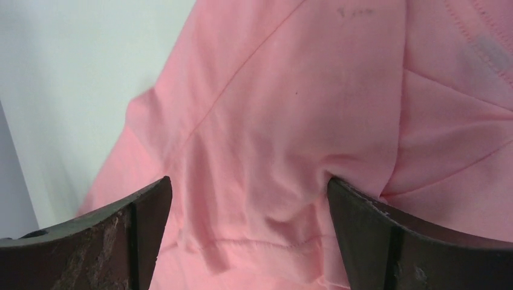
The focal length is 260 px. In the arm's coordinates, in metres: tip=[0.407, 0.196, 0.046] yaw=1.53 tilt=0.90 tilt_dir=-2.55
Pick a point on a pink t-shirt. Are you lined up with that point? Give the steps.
Pink t-shirt: at (312, 90)
Where the gripper would land, going straight down: (263, 177)
Gap right in the image ≈ 0.028 m
Gap up in the image ≈ 0.052 m
Image right, in the arm's axes = (cos(yaw), sin(yaw)) = (cos(1.53), sin(1.53)) = (0.041, 0.999)
Image up, in the arm's axes = (-sin(yaw), cos(yaw)) = (-0.999, 0.041)
Move = gap right * image right + gap up * image up = 0.028 * (0.041, 0.999) + 0.052 * (-0.999, 0.041) = (-0.051, 0.030) m
Target = tip + move = (0.407, 0.196) + (-0.051, 0.030) = (0.356, 0.226) m
Length of the move = sqrt((-0.051)^2 + 0.030^2) = 0.059 m
Lined up (within 0.02 m)? 0.059 >= 0.02, so no
